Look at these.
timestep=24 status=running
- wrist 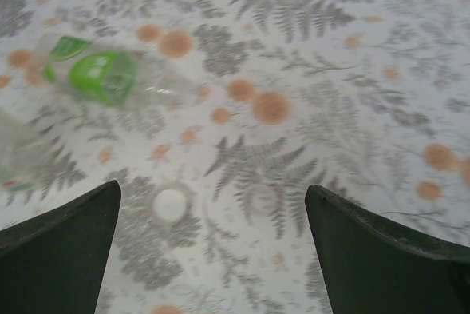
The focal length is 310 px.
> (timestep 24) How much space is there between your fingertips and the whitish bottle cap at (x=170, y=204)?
About 182 mm.
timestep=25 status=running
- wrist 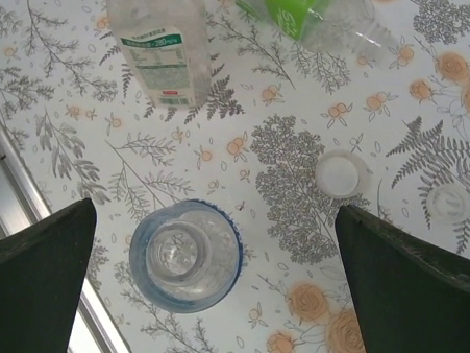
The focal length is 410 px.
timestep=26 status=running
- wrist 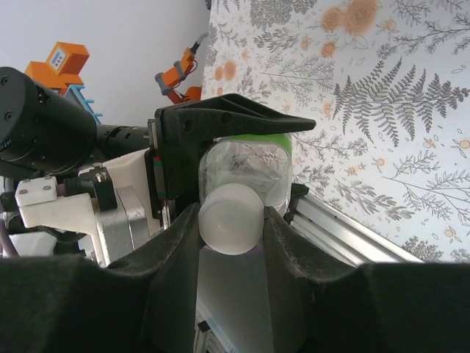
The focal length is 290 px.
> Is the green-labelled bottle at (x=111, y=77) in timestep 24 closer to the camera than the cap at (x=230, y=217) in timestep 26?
No.
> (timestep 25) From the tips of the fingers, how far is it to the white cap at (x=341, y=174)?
About 226 mm.
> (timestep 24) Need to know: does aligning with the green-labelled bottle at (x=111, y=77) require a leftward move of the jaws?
Yes.
